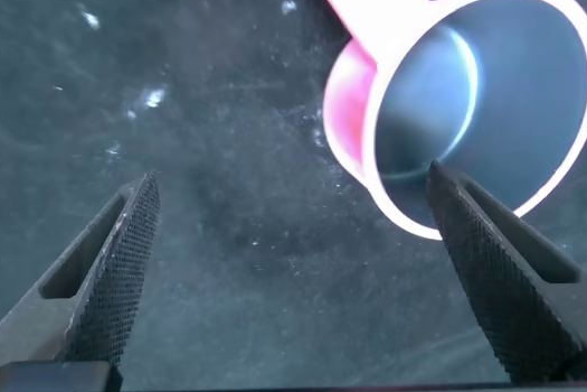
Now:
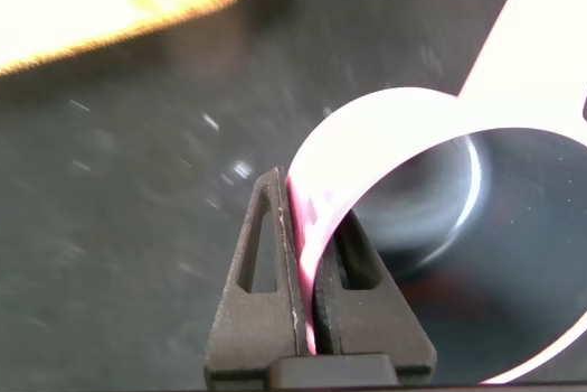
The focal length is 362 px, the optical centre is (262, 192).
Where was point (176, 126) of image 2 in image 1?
[25, 21]
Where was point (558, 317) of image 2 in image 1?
on the gripper
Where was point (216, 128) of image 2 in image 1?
[97, 24]
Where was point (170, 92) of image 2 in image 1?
out of view
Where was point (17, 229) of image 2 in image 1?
out of view
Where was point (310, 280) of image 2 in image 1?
moved
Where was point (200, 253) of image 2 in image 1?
hidden
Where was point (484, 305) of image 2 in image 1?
on the gripper
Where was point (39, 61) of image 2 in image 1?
out of view
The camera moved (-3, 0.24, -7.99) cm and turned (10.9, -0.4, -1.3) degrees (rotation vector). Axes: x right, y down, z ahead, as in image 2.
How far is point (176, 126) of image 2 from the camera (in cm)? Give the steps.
Match in image 1: (25, 21)
Lens distortion: small
With the camera's turn undone = (25, 21) rotated by (-10.9, 0.4, 1.3) degrees = (47, 95)
Parallax in x = 47 - 176 = -129 px
Pixels from centre = 47 - 262 = -215 px
Depth = (focal length × move right - pixels from centre × move ahead) / parallax = (362 × (-3) - (-215) × (-7.99)) / (-129) = (-1086 - 1717.85) / (-129) = -2803.85 / (-129) = 21.7 cm
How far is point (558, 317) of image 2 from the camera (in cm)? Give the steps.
Match in image 1: it moves with the camera, so can't triangulate
Depth by eye ≈ 7.6 cm
